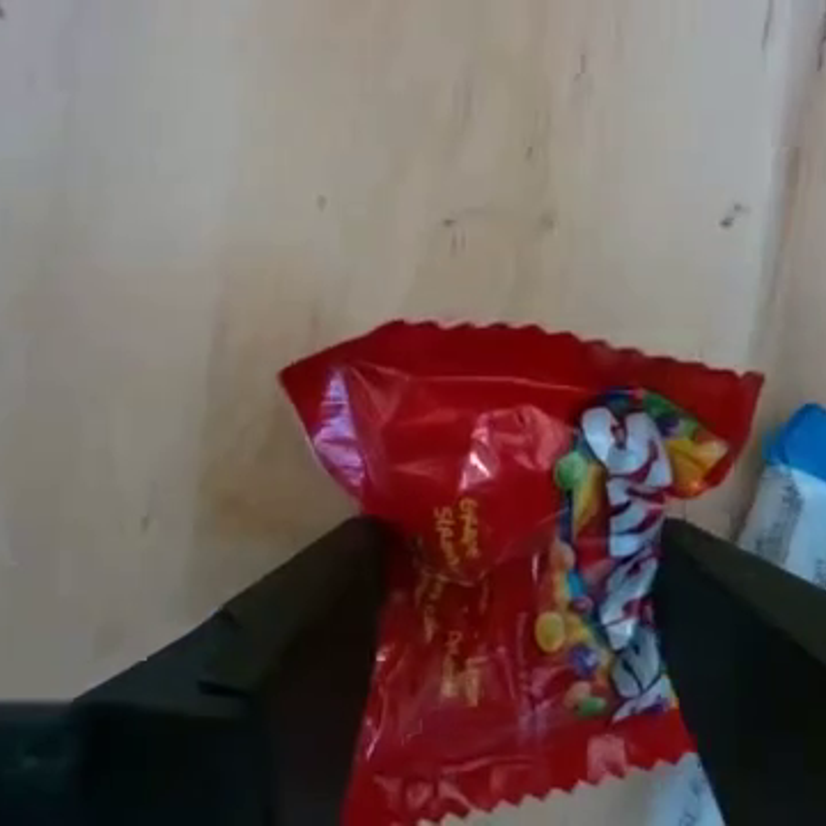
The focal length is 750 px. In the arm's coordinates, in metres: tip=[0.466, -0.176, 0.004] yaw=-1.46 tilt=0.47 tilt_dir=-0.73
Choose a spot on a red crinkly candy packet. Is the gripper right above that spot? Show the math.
Red crinkly candy packet: pixel (510, 437)
Spot straight below the gripper: (516, 549)
Gap right in the image ≈ -0.008 m
Gap up in the image ≈ 0.018 m
Image right, in the arm's axes = (cos(yaw), sin(yaw)) = (cos(-1.46), sin(-1.46)) = (0.111, -0.994)
Image up, in the arm's axes = (-sin(yaw), cos(yaw)) = (0.994, 0.111)
Move = gap right × image right + gap up × image up = -0.008 × (0.111, -0.994) + 0.018 × (0.994, 0.111) = (0.017, 0.010) m
New position = tip + move = (0.466, -0.176) + (0.017, 0.010) = (0.483, -0.166) m
Distance to move = √(0.017² + 0.010²) = 0.01972 m
Lined up (within 0.02 m)? 0.01972 < 0.02, so yes
